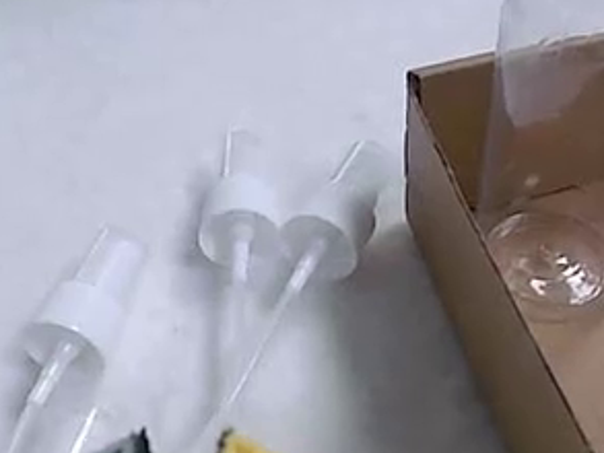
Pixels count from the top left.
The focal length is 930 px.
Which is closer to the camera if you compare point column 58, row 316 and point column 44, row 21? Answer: Between point column 58, row 316 and point column 44, row 21, the one more in the foreground is point column 58, row 316.
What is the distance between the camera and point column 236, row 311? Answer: The range from the camera to point column 236, row 311 is 25.7 centimeters.
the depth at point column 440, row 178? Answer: The camera sees point column 440, row 178 at a depth of 23.3 centimeters.
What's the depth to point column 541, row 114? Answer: The depth of point column 541, row 114 is 21.5 centimeters.
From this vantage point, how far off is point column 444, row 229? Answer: In this image, the depth of point column 444, row 229 is roughly 24.0 centimeters.
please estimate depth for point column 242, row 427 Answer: The picture puts point column 242, row 427 at a depth of 23.1 centimeters.
